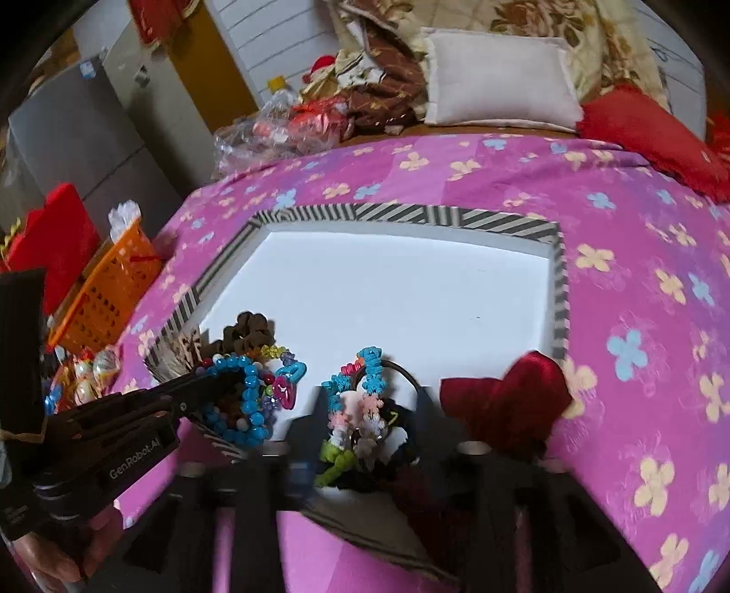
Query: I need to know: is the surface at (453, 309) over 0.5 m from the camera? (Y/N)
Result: N
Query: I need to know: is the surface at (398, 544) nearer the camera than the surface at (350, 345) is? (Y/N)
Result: Y
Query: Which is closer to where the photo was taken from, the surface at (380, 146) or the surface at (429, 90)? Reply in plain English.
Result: Checking the surface at (380, 146) against the surface at (429, 90), the one with less depth is the surface at (380, 146).
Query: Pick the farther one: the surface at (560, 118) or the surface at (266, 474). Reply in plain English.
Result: In this photo, of the surface at (560, 118) and the surface at (266, 474), the more distant one is the surface at (560, 118).
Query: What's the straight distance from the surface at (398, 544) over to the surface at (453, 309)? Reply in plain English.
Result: From the surface at (398, 544) to the surface at (453, 309) it is 0.15 m.
